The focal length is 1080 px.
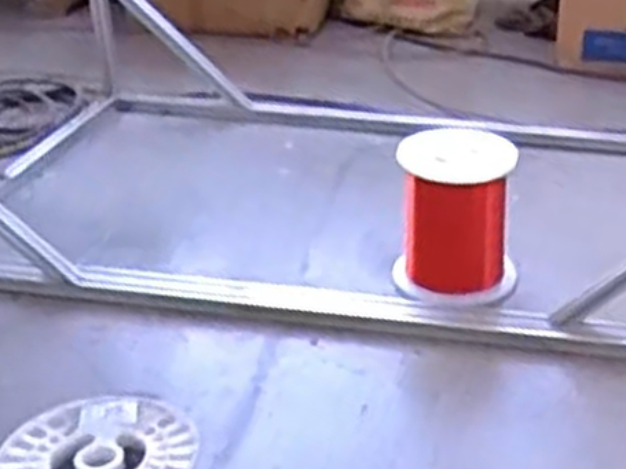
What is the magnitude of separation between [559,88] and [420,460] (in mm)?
1484

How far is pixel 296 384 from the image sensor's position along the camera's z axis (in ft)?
5.234

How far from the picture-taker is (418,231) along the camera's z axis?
1.739 m

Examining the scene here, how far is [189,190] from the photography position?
2176 mm

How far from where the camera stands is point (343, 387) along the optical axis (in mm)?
1589

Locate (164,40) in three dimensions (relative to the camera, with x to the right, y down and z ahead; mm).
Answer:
(-336, -448, 2669)

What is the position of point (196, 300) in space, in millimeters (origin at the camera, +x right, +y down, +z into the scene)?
(-184, 109, 1788)

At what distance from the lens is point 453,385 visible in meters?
1.563

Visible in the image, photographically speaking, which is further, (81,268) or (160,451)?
(81,268)

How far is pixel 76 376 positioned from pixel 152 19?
116.2 cm

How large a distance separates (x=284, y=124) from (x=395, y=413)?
3.345 feet

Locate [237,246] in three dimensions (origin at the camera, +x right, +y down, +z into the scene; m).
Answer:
(-0.132, 0.025, 2.004)

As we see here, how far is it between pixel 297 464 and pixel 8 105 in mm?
1341

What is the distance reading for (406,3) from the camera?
113.61 inches

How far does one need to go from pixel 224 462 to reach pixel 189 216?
740 millimetres

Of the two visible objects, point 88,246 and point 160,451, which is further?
point 88,246

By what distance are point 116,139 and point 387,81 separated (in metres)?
0.680

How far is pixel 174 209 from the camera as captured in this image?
2109 millimetres

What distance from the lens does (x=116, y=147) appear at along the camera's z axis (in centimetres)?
232.5

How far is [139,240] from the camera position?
200.9 cm
